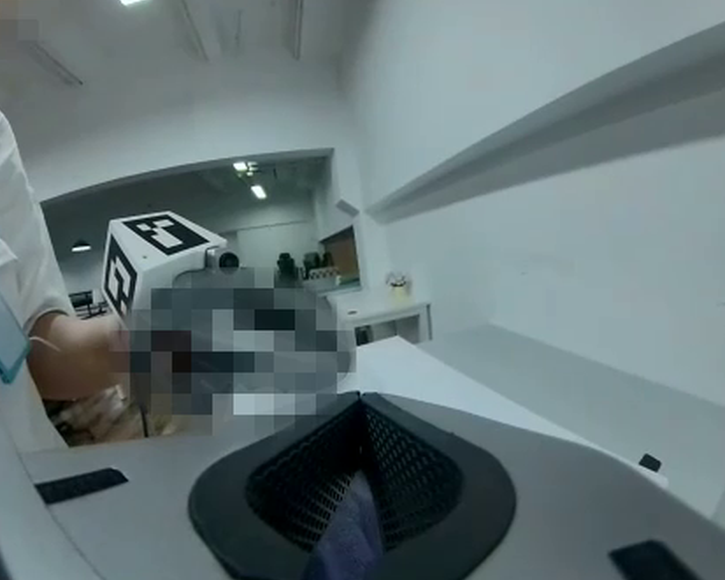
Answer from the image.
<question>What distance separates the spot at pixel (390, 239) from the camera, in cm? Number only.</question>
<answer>208.5</answer>
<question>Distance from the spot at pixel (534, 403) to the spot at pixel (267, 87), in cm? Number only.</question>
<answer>280.7</answer>
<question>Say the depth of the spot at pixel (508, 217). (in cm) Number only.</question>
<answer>88.0</answer>
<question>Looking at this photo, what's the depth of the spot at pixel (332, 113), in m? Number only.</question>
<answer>2.086</answer>
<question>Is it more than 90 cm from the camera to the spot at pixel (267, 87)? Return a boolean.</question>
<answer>True</answer>
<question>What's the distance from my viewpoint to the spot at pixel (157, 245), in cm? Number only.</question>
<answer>15.5</answer>
